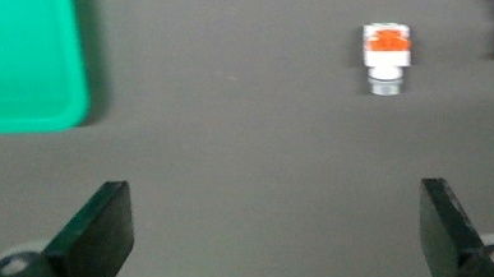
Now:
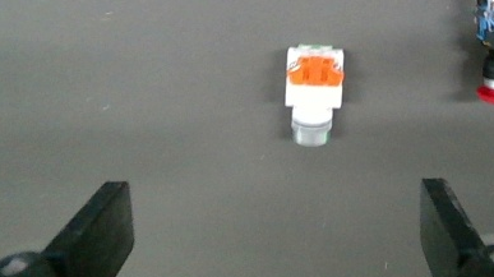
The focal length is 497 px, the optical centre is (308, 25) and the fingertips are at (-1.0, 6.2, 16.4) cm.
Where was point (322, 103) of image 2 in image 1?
[393, 63]
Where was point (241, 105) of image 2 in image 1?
[331, 70]
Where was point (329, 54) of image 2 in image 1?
[397, 27]
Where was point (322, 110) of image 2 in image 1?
[393, 69]
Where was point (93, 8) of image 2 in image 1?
[222, 5]
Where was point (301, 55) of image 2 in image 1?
[375, 29]
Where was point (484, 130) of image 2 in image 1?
out of view
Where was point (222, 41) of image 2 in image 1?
[316, 23]
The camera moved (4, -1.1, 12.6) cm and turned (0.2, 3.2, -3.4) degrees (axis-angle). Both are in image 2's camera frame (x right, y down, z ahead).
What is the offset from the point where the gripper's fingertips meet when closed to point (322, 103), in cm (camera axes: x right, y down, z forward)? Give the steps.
In image 1: (393, 63)
Lens distortion: small
Corrected for the turn = (393, 63) rotated by (-0.2, -3.2, 3.4) degrees = (362, 69)
Parallax in x = 362 - 322 = 40 px
Pixels from centre = 362 - 308 = 54 px
Depth = (focal length * move right - pixels from centre * move ahead) / parallax = (497 * 4 - 54 * 12.6) / 40 = (1988 - 680.4) / 40 = 1307.6 / 40 = 32.7 cm
Right of the camera = (x - centre x) * depth / focal length = (322 - 308) * 32.7 / 497 = 0.9 cm
Down from the camera = (y - centre y) * depth / focal length = (103 - 25) * 32.7 / 497 = 5.1 cm
Offset = (right, down, depth) - fingertips = (0.9, 5.1, 32.7) - (-1.0, 6.2, 16.4) = (1.9, -1.1, 16.3) cm
Would closing now pinch that exact spot? no
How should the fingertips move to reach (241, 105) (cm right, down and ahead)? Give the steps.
In image 1: (331, 70)
Lens distortion: small
Corrected for the turn = (331, 70) rotated by (-0.2, -3.2, 3.4) degrees = (300, 72)
Parallax in x = 300 - 241 = 59 px
Pixels from centre = 300 - 308 = -8 px
Depth = (focal length * move right - pixels from centre * move ahead) / parallax = (497 * 4 - (-8) * 12.6) / 59 = (1988 - (-100.8)) / 59 = 2088.8 / 59 = 35.4 cm
Right of the camera = (x - centre x) * depth / focal length = (241 - 308) * 35.4 / 497 = -4.8 cm
Down from the camera = (y - centre y) * depth / focal length = (105 - 25) * 35.4 / 497 = 5.7 cm
Offset = (right, down, depth) - fingertips = (-4.8, 5.7, 35.4) - (-1.0, 6.2, 16.4) = (-3.8, -0.5, 19.0) cm
Would closing now pinch that exact spot? no
